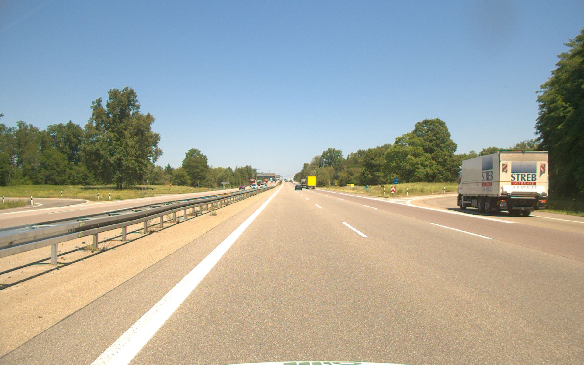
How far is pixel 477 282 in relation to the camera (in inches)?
314

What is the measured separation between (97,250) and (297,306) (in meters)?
6.56

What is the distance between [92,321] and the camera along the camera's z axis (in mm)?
5476

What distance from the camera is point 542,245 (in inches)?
523

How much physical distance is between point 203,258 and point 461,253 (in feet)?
19.2

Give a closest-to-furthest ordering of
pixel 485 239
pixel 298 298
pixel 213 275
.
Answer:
pixel 298 298 < pixel 213 275 < pixel 485 239

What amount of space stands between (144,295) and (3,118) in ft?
223

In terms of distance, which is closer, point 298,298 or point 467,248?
point 298,298

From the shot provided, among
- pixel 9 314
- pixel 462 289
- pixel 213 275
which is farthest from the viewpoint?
pixel 213 275

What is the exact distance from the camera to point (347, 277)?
8.19 meters

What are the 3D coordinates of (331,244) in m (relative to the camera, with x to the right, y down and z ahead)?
(0.92, 1.61, 12.75)

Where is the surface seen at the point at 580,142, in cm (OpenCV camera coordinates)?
(2114, -262, 3658)

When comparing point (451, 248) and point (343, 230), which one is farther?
point (343, 230)

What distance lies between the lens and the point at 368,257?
1058 cm

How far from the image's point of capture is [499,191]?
27182mm

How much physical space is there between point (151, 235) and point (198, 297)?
8499mm

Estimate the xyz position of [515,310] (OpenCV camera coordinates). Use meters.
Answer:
(2.75, 1.57, 6.19)

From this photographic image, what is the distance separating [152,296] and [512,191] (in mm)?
23219

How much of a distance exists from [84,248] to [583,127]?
3933 centimetres

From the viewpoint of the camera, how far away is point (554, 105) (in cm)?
4010

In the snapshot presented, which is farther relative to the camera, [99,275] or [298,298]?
[99,275]

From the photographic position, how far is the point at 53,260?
9093 millimetres

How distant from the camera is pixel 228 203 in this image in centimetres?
3513
